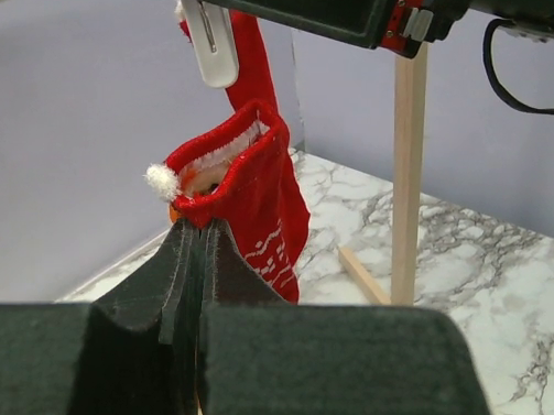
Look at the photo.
Q: Compute the depth of the white clip at (209, 20) in camera coordinates.
a. 0.295 meters b. 0.166 meters
A: b.
Q: Hey, how wide's the white clip at (209, 20) in metres?
A: 0.016 meters.
Q: how long is the white clip at (209, 20)
a. 0.034 meters b. 0.021 meters
A: a.
